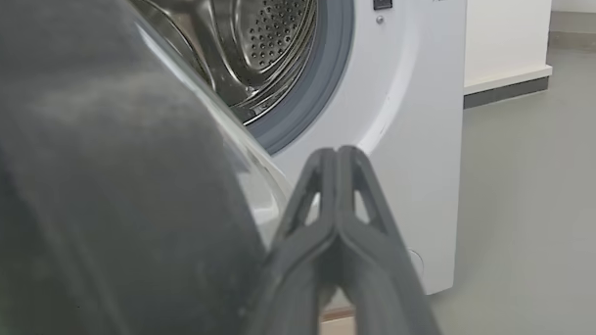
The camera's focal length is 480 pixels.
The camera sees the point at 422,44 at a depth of 51.9 cm.
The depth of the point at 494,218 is 90.2 cm.
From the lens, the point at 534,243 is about 83.1 cm away.
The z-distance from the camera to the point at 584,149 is 105.1 cm.
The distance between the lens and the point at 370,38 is 52.2 cm.
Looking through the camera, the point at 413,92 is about 54.5 cm away.
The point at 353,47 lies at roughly 52.4 cm from the camera.
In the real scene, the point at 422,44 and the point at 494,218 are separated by 51.0 cm, point to point.
